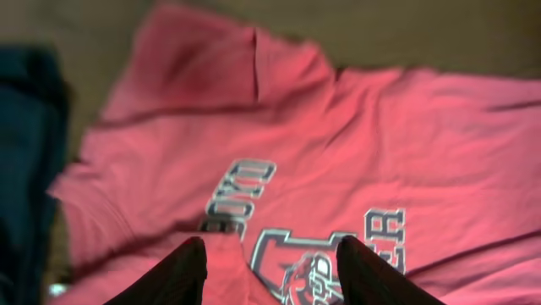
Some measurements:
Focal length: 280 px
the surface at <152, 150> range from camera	10.2 inches
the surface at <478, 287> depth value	12.7 inches
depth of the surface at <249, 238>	10.9 inches
